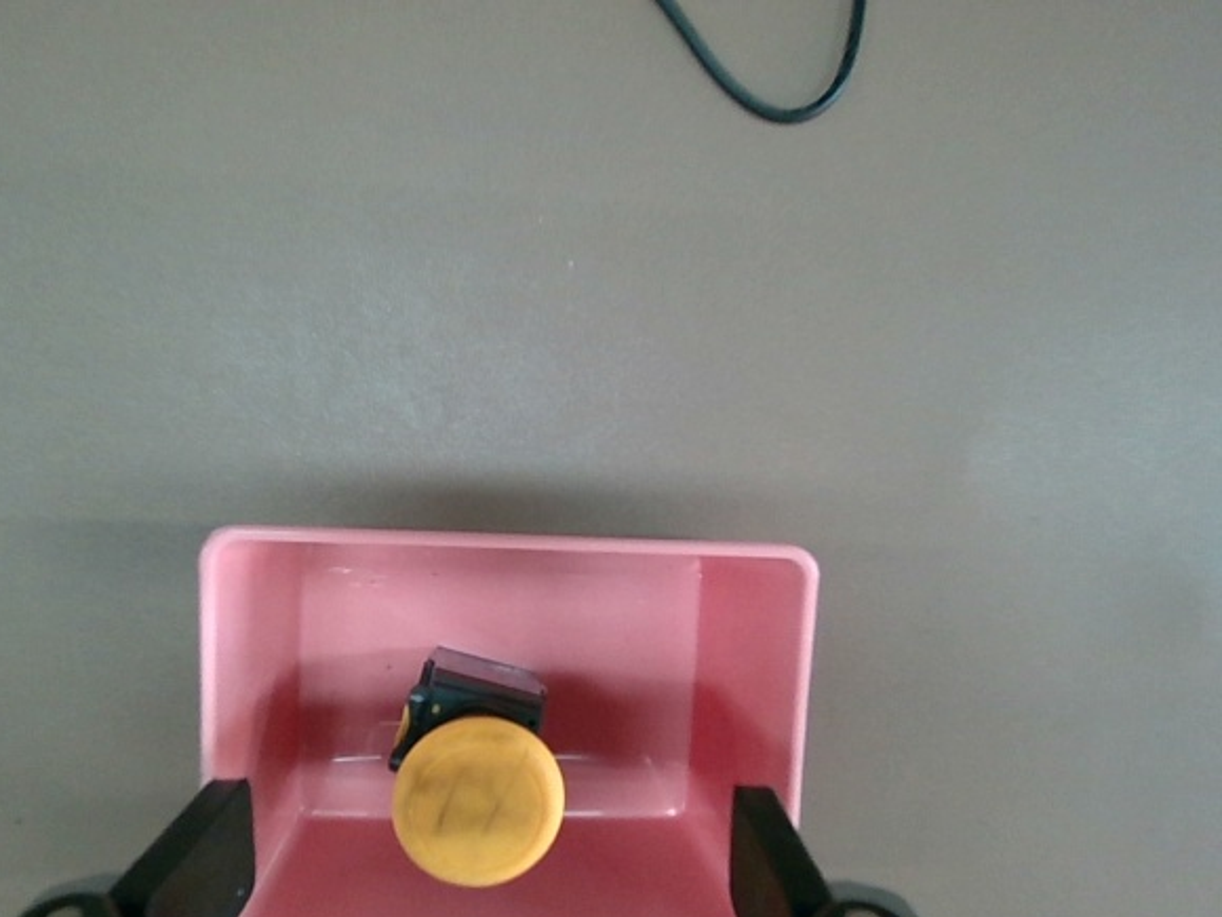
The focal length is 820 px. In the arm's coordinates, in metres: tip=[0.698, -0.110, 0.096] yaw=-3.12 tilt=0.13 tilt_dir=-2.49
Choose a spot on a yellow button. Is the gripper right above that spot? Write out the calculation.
Yellow button: at (479, 791)
Spot straight below the gripper: (495, 774)
Offset right in the picture ≈ -0.004 m
Offset up in the picture ≈ -0.004 m
Picture right, in the arm's axes = (cos(yaw), sin(yaw)) = (cos(-3.12), sin(-3.12)) = (-1.000, -0.022)
Picture up, in the arm's axes = (-sin(yaw), cos(yaw)) = (0.022, -1.000)
Move = offset right * picture right + offset up * picture up = -0.004 * (-1.000, -0.022) + (-0.004) * (0.022, -1.000) = (0.004, 0.004) m
Target = tip + move = (0.698, -0.110) + (0.004, 0.004) = (0.702, -0.106) m
Length of the move = sqrt(0.004^2 + 0.004^2) = 0.006 m
Lined up (within 0.02 m)? 0.006 < 0.02, so yes
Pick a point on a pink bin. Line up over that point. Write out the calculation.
Pink bin: at (666, 648)
Spot straight below the gripper: (495, 774)
Offset right in the picture ≈ 0.059 m
Offset up in the picture ≈ 0.010 m
Picture right, in the arm's axes = (cos(yaw), sin(yaw)) = (cos(-3.12), sin(-3.12)) = (-1.000, -0.022)
Picture up, in the arm's axes = (-sin(yaw), cos(yaw)) = (0.022, -1.000)
Move = offset right * picture right + offset up * picture up = 0.059 * (-1.000, -0.022) + 0.010 * (0.022, -1.000) = (-0.059, -0.011) m
Target = tip + move = (0.698, -0.110) + (-0.059, -0.011) = (0.639, -0.121) m
Length of the move = sqrt((-0.059)^2 + (-0.011)^2) = 0.060 m
Lined up before the move (within 0.02 m)? 0.060 >= 0.02, so no
